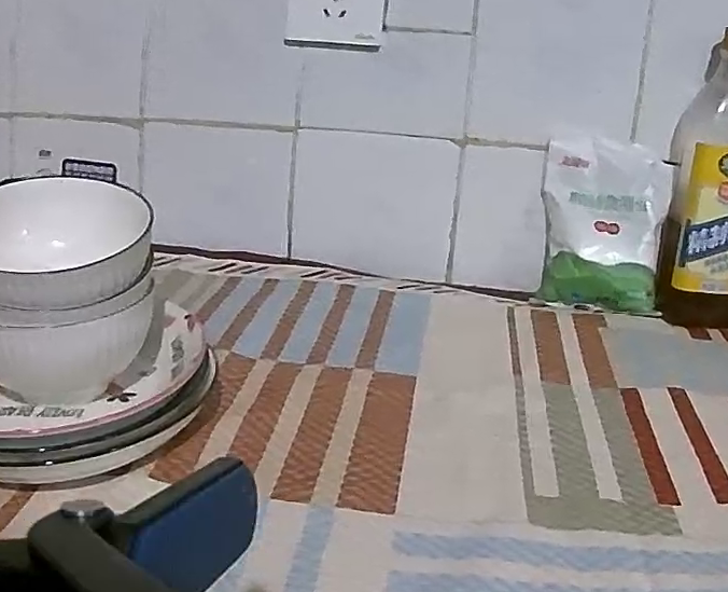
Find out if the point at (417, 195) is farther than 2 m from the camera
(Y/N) N
